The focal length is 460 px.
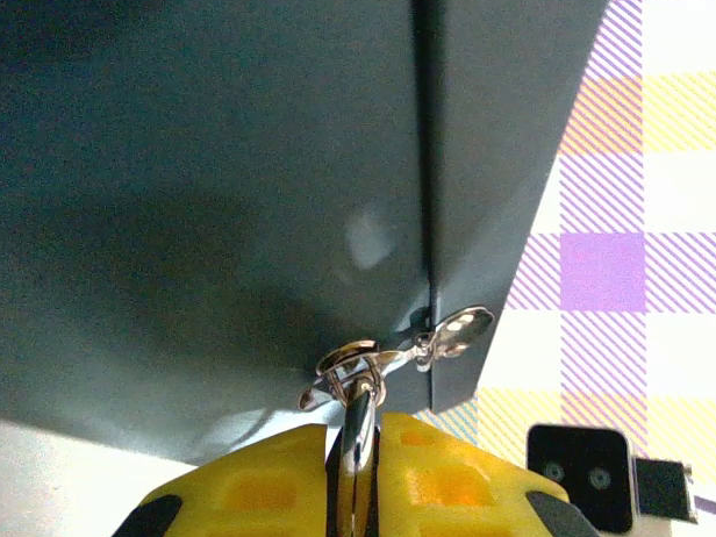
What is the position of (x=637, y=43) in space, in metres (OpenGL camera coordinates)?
(0.314, 0.253, -0.518)

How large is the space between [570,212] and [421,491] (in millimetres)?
517

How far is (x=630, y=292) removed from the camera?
0.502 m

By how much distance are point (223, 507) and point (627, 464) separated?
0.190 m

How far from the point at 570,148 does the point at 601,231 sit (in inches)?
3.98

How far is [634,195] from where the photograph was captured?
509 mm

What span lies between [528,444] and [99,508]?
0.590 ft

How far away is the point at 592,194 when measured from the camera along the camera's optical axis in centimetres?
51.6

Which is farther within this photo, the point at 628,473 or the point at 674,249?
the point at 674,249

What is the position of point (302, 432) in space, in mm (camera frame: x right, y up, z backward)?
(-10, -30, -81)

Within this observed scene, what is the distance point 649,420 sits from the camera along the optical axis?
49.1 centimetres

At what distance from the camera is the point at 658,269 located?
499 mm

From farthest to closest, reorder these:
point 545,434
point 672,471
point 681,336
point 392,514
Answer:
point 681,336
point 545,434
point 672,471
point 392,514

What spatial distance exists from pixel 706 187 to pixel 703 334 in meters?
0.157

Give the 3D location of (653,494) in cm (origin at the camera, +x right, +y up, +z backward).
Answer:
(11.9, -9.1, -18.4)

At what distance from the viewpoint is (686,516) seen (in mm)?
178

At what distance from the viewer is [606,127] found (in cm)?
51.8

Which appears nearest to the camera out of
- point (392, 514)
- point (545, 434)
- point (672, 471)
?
point (392, 514)

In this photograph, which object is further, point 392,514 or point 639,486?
point 639,486

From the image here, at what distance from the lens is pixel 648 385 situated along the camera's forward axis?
49.3 cm

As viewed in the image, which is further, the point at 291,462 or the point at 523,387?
the point at 523,387

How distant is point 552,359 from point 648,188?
0.215 metres

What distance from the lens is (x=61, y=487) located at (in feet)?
0.443
